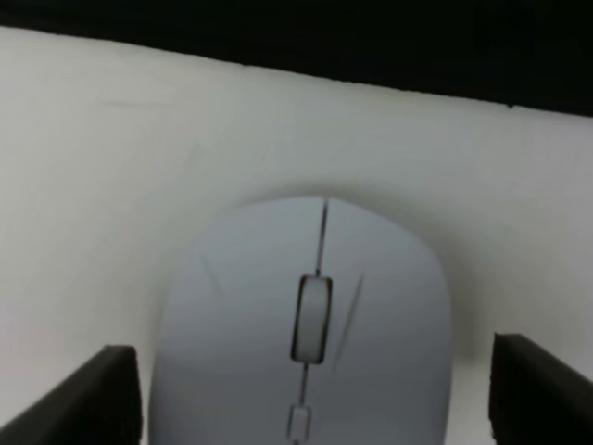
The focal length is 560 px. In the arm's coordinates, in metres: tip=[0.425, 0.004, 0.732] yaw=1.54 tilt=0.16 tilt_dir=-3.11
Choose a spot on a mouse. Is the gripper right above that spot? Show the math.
Mouse: at (309, 325)
Where the gripper would land: (316, 369)
Offset right in the picture ≈ -0.001 m
Offset up in the picture ≈ 0.012 m
Picture right, in the arm's axes = (cos(yaw), sin(yaw)) = (cos(1.54), sin(1.54)) = (0.031, 1.000)
Picture up, in the arm's axes = (-sin(yaw), cos(yaw)) = (-1.000, 0.031)
Move = offset right · picture right + offset up · picture up = -0.001 · (0.031, 1.000) + 0.012 · (-1.000, 0.031) = (-0.012, -0.001) m
Goal = tip + move = (0.425, 0.004) + (-0.012, -0.001) = (0.413, 0.003) m
Length of the move = √((-0.012)² + (-0.001)²) = 0.012 m
Lined up (within 0.02 m)? 0.012 < 0.02, so yes
